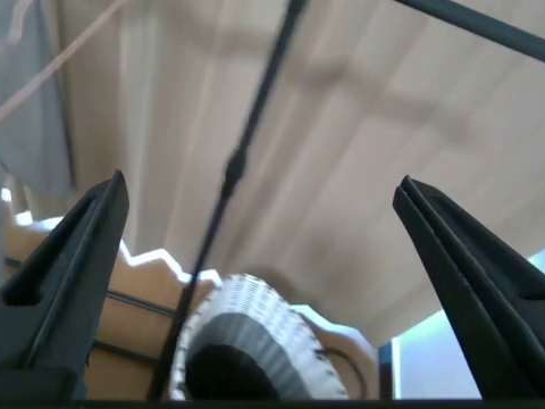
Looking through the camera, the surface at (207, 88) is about 807 millimeters away.
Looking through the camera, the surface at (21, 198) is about 1148 millimeters away.
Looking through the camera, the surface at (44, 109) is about 839 millimeters away.
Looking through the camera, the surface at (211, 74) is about 778 millimeters away.
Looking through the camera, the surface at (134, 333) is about 1082 millimeters away.
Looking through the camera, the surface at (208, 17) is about 685 millimeters away.
